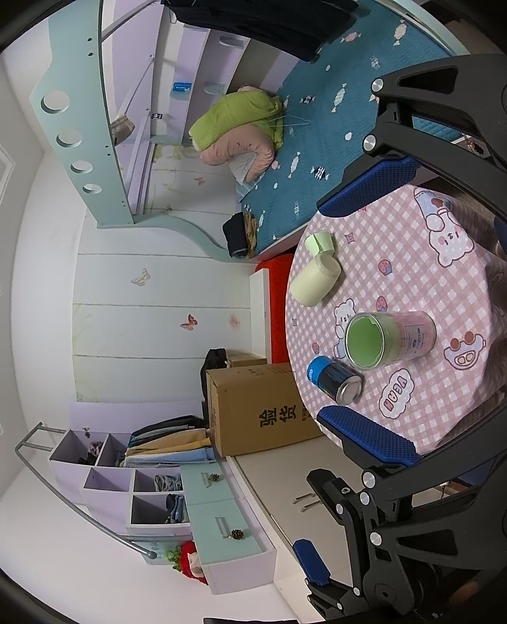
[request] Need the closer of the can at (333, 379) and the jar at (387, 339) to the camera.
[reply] jar
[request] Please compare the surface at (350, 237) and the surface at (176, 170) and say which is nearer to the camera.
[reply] surface at (350, 237)
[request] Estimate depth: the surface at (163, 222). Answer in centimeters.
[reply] 174.5
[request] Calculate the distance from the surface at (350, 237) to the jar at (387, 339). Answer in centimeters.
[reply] 28.5
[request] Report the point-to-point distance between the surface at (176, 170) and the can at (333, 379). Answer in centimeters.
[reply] 211.3
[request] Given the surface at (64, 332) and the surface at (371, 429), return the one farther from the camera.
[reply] surface at (64, 332)
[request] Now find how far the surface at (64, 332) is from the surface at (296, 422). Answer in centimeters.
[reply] 181.7
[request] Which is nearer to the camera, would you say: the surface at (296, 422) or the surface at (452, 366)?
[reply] surface at (452, 366)
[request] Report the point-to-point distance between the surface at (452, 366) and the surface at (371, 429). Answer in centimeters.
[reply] 27.3
